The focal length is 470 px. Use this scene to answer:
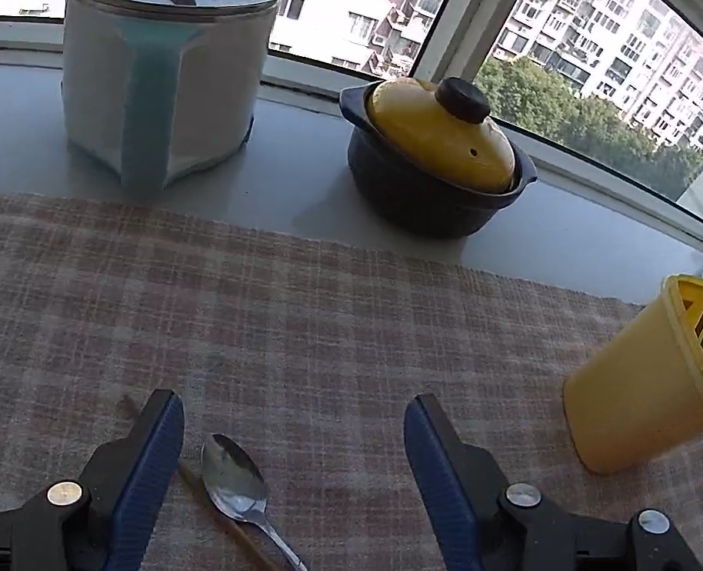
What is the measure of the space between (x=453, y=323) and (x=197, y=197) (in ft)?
0.742

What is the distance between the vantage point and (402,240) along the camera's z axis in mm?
413

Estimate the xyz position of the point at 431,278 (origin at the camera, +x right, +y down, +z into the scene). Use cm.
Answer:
(6.7, -0.6, 39.3)

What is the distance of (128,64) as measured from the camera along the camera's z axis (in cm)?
25.0

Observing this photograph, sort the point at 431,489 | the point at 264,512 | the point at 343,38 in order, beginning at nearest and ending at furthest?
the point at 431,489 < the point at 264,512 < the point at 343,38

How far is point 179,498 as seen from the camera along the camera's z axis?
0.731 feet

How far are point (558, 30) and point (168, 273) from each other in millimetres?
532

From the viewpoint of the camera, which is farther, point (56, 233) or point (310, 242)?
point (310, 242)

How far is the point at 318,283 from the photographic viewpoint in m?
0.347

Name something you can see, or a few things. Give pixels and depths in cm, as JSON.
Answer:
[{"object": "yellow lid", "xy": [435, 149], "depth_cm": 36.0}, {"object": "wooden chopstick", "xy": [244, 536], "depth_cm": 22.1}, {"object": "yellow utensil holder", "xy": [649, 380], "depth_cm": 27.9}]

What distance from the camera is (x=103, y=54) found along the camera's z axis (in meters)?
0.256

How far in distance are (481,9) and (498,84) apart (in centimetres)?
13.5

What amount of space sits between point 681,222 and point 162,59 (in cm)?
89.5

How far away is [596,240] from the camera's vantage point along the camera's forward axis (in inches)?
22.25

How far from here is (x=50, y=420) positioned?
216mm

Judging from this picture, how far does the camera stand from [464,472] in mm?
86

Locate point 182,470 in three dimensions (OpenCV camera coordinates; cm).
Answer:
(-8.9, 10.2, 23.2)

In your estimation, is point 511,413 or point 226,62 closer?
point 226,62
